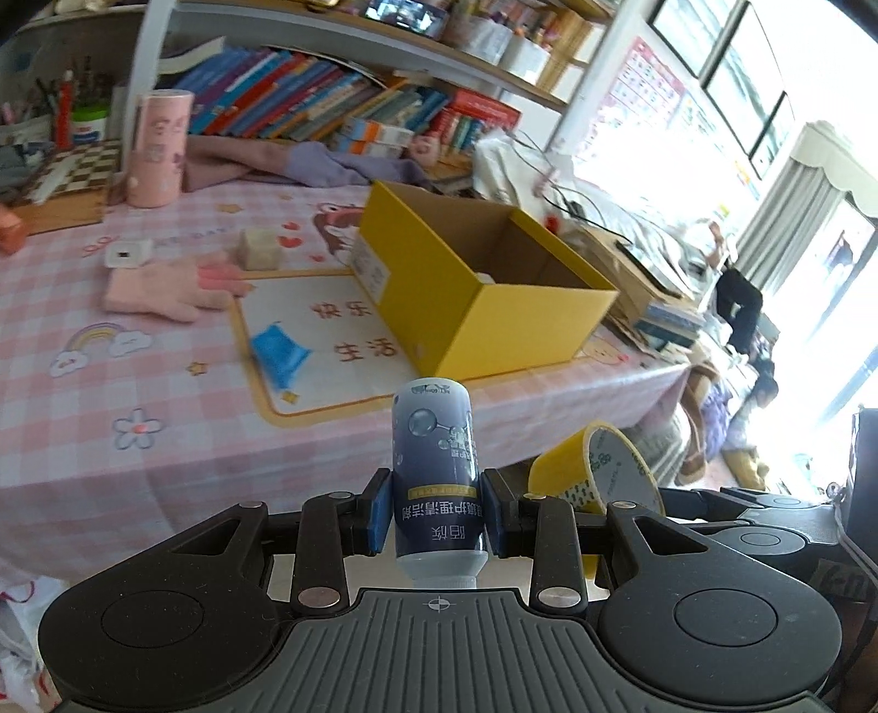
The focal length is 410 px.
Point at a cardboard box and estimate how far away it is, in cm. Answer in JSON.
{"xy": [422, 248], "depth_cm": 35.8}
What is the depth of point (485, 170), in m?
0.698
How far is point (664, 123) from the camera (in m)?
1.359
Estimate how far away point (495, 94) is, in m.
0.980
